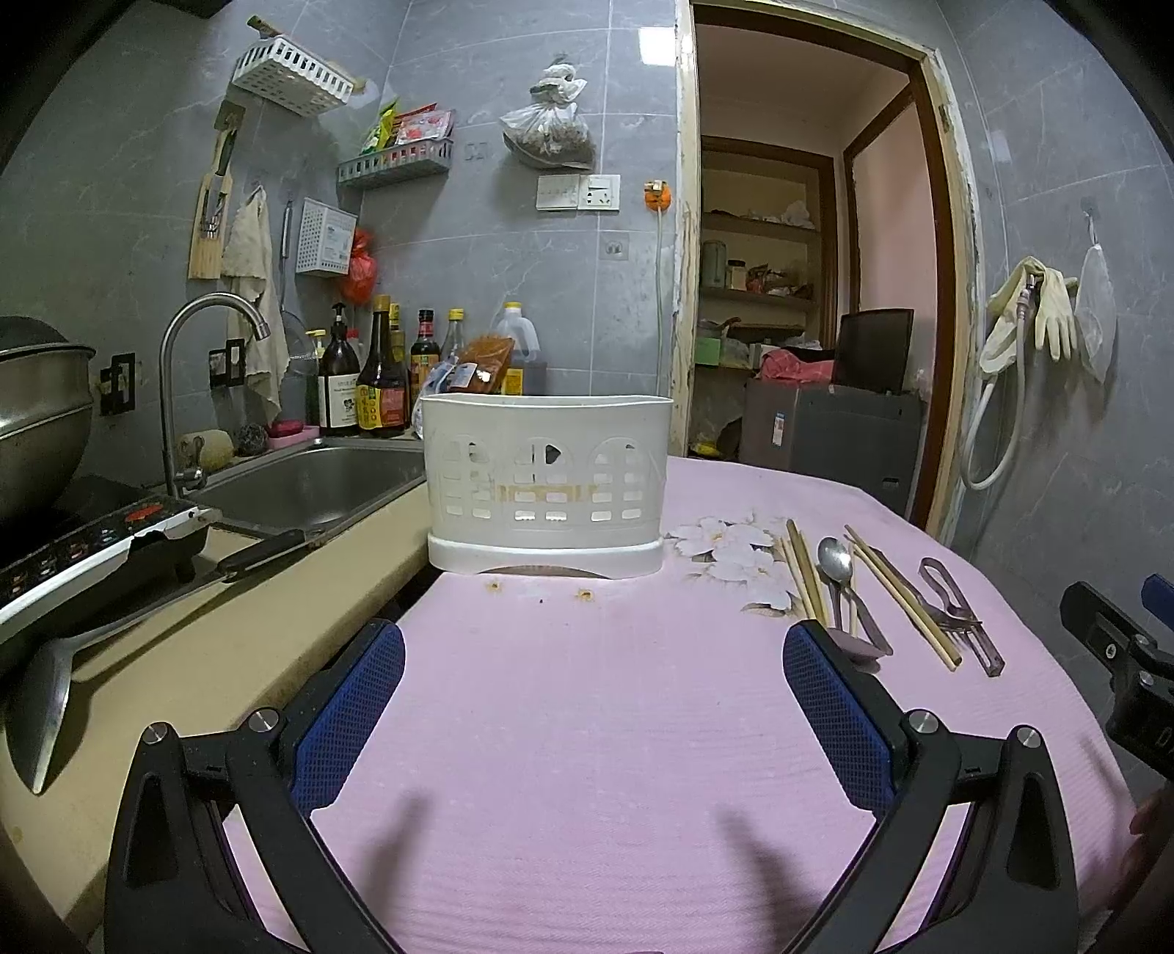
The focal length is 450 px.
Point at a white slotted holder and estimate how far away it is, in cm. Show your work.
Position in the image: (547, 481)
Endpoints: (426, 481), (665, 488)
Apparent size = √((665 − 426)² + (488 − 481)²) = 239 px
Real size ≈ 17.9 cm
Depth = focal length × real size ÷ apparent size = 450 × 17.9 ÷ 239 = 33.7 cm
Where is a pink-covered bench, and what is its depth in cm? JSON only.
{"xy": [587, 734], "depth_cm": 18.0}
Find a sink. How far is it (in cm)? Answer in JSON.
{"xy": [316, 484], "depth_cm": 69.8}
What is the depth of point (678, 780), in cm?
15.5
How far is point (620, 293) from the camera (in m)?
0.837
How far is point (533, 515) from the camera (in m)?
0.316
